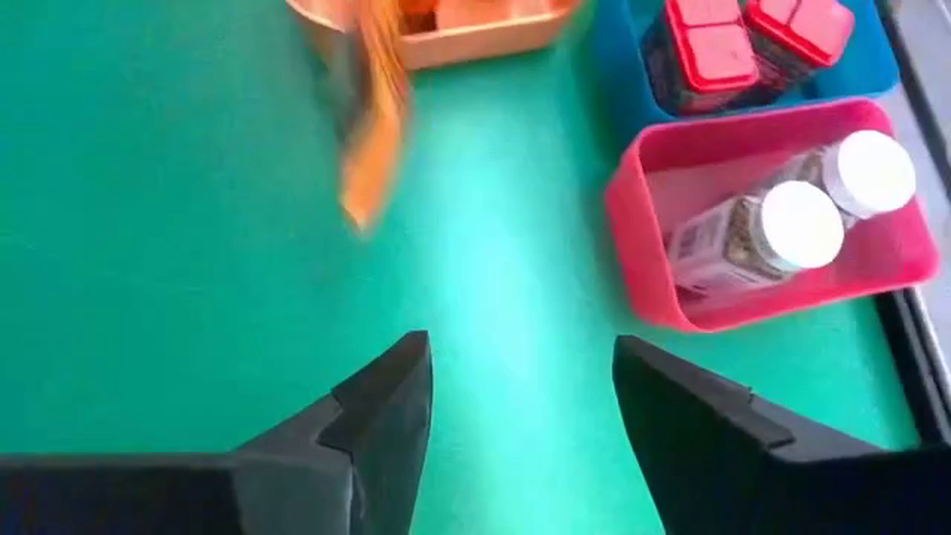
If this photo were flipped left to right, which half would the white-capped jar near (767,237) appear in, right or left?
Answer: left
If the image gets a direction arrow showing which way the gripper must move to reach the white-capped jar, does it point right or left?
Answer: right
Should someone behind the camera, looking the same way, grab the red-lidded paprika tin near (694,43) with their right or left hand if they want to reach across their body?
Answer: left
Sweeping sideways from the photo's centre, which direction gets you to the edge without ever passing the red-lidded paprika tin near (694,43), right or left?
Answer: left
